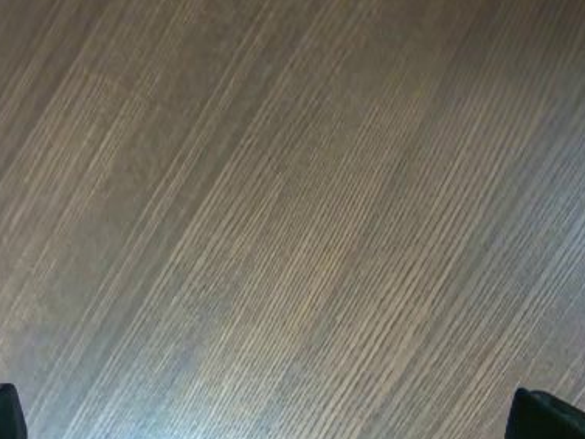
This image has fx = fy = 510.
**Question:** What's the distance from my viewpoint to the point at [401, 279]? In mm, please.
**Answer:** It's roughly 269 millimeters from the lens.

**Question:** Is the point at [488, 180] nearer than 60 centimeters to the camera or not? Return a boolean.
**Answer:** True

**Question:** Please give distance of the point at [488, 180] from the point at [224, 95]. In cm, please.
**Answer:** The distance is about 15.4 centimeters.

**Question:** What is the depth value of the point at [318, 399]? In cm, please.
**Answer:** The camera is 27.1 centimeters from the point at [318, 399].

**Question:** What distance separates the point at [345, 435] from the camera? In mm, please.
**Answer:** It's roughly 267 millimeters from the lens.

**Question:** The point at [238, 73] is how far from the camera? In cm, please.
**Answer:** Roughly 29.3 centimeters from the viewpoint.

